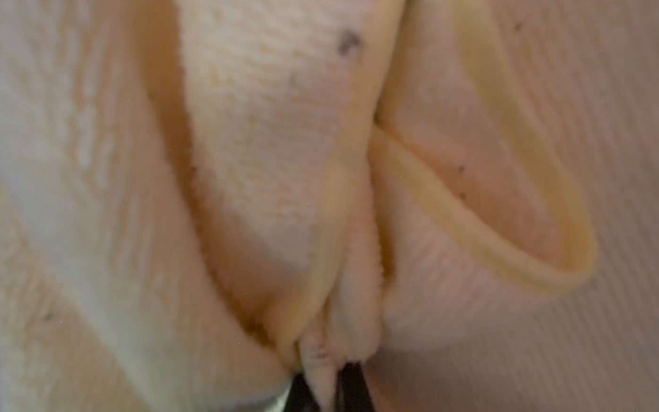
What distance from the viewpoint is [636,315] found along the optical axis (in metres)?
0.056

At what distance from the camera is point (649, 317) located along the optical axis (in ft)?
0.180

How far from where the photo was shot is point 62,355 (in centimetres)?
7.2

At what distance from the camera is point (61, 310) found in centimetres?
7.2

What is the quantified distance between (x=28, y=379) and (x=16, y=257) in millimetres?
23

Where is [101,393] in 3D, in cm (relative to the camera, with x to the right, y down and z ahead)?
(-5.0, 3.8, 7.5)

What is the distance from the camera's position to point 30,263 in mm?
69

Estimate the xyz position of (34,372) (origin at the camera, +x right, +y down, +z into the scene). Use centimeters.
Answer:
(-6.1, 3.2, 7.1)

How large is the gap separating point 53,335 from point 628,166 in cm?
11.2

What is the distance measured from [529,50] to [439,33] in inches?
0.55

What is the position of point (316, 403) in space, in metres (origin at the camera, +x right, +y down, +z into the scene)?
(-0.003, 0.038, 0.070)

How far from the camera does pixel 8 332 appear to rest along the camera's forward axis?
6.9 centimetres

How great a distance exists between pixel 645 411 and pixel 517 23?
0.231 feet

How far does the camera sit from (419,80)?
2.10 inches

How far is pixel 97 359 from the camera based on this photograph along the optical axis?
74 mm

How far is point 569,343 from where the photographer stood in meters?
0.064

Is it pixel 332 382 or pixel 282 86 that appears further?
pixel 332 382

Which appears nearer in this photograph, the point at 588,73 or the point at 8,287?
the point at 588,73

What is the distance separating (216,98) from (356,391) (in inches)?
2.70

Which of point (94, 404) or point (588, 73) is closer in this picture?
point (588, 73)
